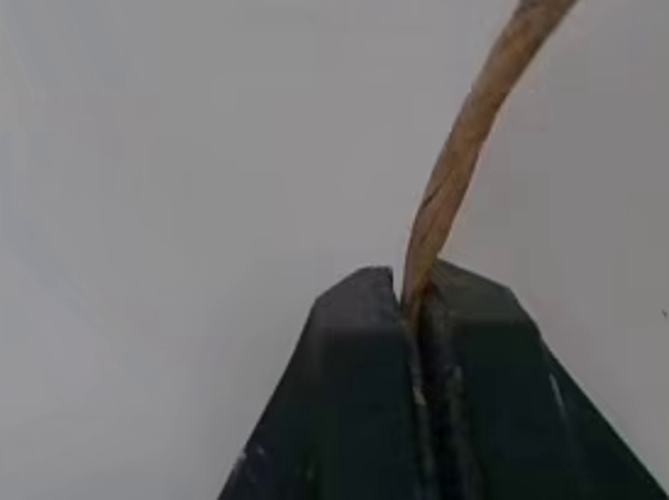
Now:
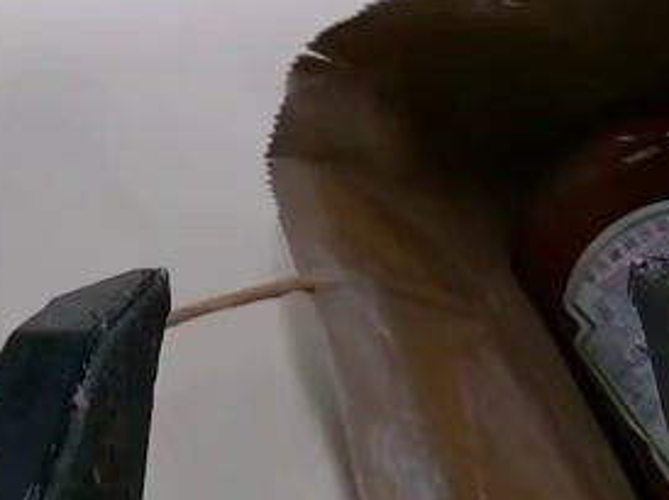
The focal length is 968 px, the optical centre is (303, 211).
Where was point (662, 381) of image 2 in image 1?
on the gripper
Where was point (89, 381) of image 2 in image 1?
on the gripper
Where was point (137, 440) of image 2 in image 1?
on the gripper
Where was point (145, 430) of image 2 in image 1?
on the gripper
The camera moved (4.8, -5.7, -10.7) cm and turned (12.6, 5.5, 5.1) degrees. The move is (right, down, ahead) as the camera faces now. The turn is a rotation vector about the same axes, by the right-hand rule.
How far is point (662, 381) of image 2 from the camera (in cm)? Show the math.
Match in image 1: it moves with the camera, so can't triangulate
Depth ≈ 9.7 cm
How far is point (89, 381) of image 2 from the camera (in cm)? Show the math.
Match in image 1: it moves with the camera, so can't triangulate
Depth ≈ 7.2 cm
